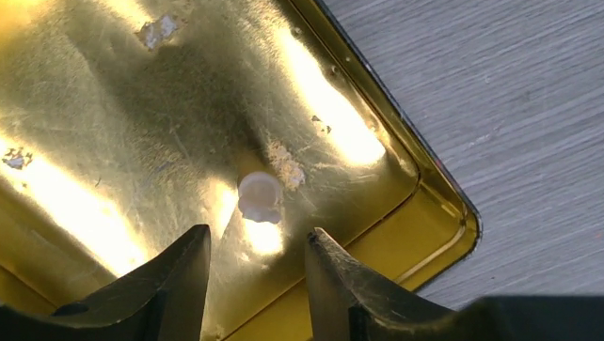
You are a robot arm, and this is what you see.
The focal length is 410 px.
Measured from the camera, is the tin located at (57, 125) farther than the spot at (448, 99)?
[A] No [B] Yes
A

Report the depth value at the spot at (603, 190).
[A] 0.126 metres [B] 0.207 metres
B

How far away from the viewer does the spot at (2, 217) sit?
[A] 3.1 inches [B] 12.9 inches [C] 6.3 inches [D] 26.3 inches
C

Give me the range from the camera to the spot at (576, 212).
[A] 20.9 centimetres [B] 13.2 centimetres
A

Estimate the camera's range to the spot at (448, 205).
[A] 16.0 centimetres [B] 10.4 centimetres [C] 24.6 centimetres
A

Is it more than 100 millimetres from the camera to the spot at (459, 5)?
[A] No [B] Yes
B

